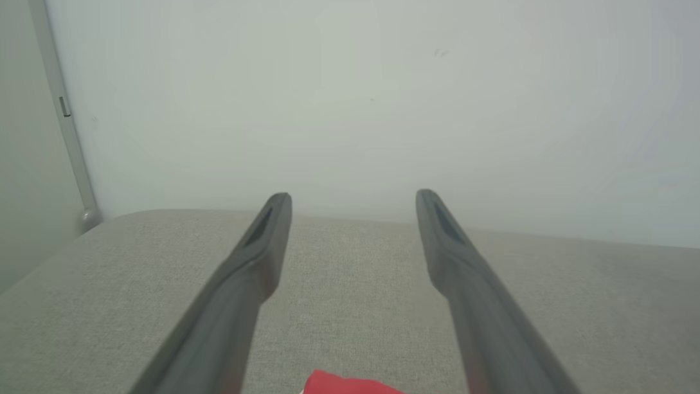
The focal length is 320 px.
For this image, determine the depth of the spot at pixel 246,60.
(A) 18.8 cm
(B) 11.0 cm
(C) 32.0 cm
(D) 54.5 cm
D
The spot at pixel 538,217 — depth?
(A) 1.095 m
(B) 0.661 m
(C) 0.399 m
B
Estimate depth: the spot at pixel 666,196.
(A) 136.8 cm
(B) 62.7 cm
B
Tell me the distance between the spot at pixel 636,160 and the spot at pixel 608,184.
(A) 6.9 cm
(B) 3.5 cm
A
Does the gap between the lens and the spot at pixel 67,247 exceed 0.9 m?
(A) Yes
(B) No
B
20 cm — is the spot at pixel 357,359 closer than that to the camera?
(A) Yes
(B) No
B
